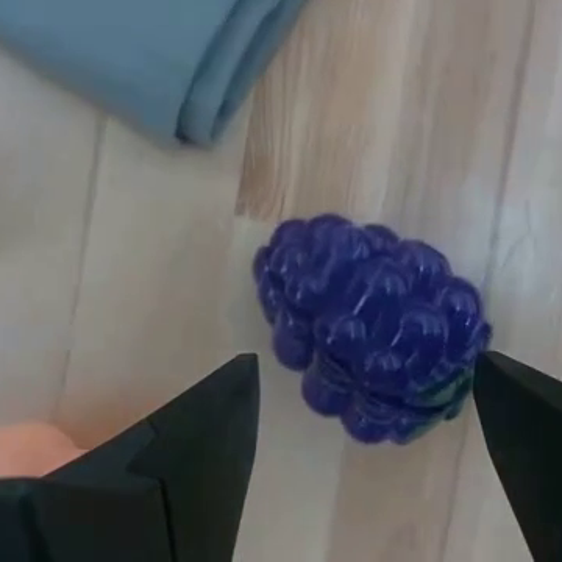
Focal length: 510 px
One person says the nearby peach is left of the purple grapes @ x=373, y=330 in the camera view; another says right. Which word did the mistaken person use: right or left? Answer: Right
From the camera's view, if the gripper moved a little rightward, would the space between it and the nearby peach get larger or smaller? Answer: Larger
